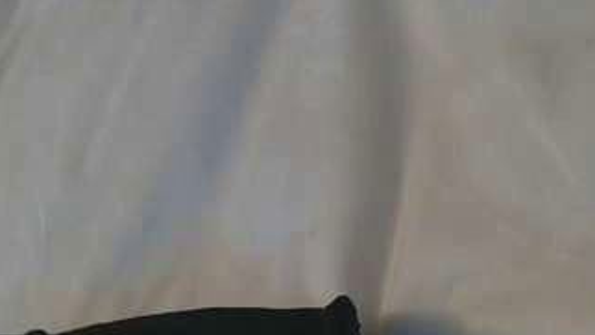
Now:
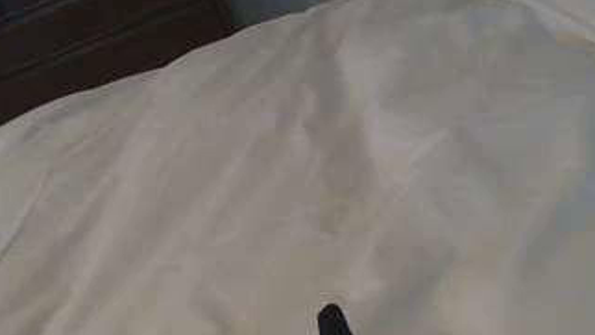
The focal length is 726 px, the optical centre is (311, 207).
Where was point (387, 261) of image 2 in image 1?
out of view
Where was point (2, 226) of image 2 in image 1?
out of view
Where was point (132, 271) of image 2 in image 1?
out of view
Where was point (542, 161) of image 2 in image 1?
out of view
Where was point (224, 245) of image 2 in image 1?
out of view
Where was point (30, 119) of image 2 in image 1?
out of view
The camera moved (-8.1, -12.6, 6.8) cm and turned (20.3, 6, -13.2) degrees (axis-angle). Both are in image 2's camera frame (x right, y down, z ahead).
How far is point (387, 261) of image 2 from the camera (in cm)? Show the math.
Same point in image 1: out of view, so can't triangulate
Estimated depth ≈ 46.6 cm
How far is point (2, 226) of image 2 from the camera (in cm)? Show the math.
Same point in image 1: out of view, so can't triangulate
Estimated depth ≈ 76.6 cm
